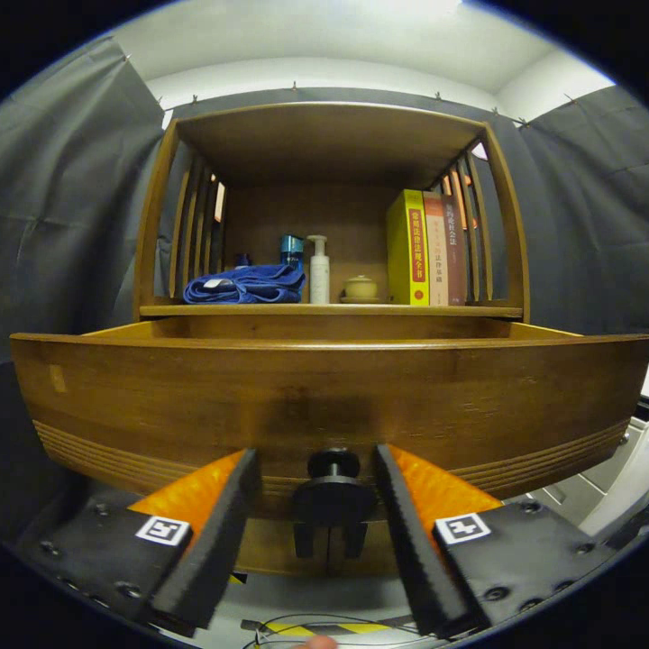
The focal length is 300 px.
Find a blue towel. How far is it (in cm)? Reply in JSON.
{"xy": [251, 285], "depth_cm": 41.0}
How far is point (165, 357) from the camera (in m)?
0.133
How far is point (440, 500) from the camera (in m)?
0.085
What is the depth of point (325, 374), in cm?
13.3
